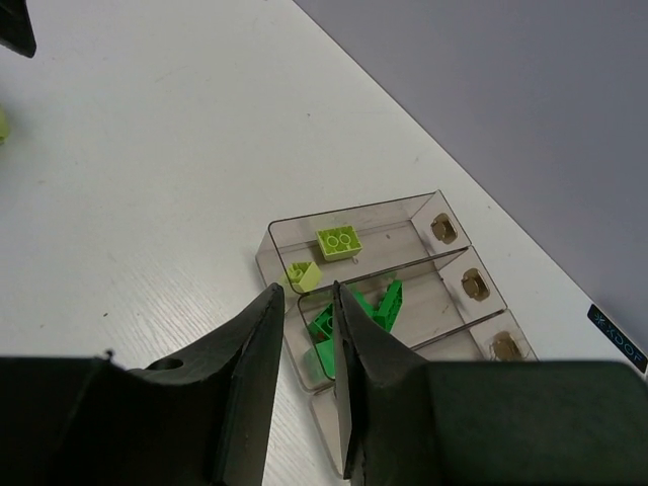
sideways move needed to align with the yellow-green lego at (340, 243)?
[A] 2.3 cm to the left
[B] 2.3 cm to the right
B
What is the forward (approach-axis) distance from the jaw tips to the yellow-green lego at (340, 243)?
[A] 13.4 cm
[B] 20.2 cm
B
